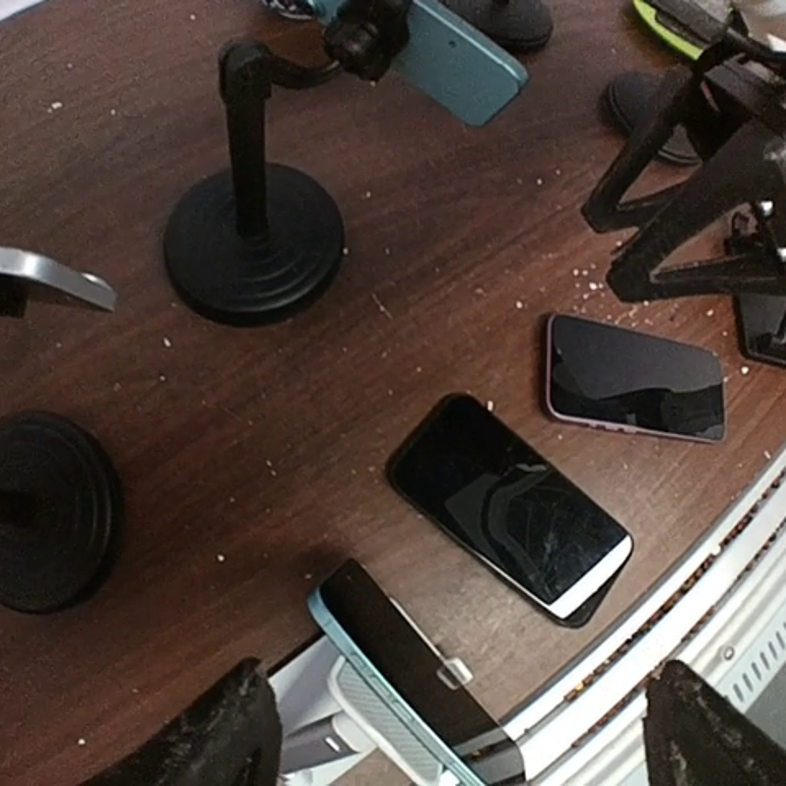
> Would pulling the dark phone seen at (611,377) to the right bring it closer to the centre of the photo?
no
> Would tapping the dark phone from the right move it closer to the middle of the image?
yes
